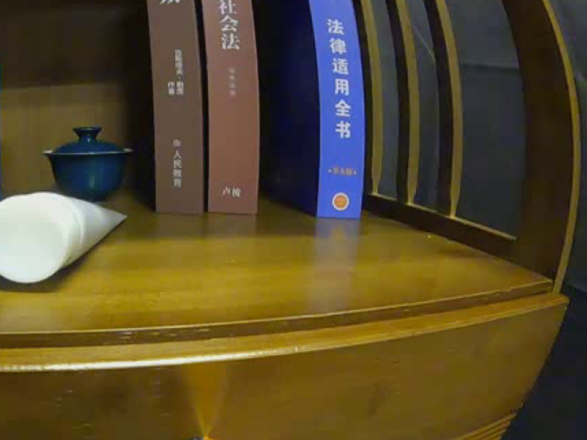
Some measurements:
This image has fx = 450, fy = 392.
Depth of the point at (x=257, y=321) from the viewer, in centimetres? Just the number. 14.3
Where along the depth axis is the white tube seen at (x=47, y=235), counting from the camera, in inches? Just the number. 5.7
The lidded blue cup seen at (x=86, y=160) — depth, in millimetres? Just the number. 314
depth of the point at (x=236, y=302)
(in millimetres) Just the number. 159
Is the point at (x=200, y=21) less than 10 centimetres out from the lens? nope
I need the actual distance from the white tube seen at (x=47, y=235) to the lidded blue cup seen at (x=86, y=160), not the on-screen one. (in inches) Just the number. 7.5
